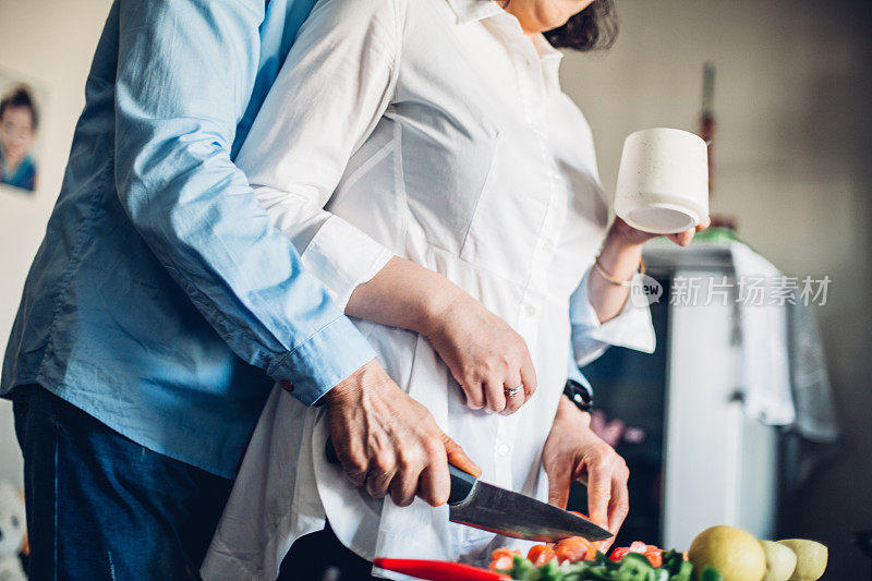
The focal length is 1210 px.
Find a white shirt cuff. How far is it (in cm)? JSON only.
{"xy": [343, 257], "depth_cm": 110.0}
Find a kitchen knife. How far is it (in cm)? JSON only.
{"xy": [508, 511], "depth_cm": 108.2}
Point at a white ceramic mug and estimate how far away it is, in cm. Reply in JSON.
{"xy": [663, 181], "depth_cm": 122.9}
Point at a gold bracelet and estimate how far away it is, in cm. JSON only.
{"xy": [615, 279], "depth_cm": 141.6}
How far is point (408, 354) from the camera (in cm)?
114.0
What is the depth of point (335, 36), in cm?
113.9
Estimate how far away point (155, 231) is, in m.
1.039
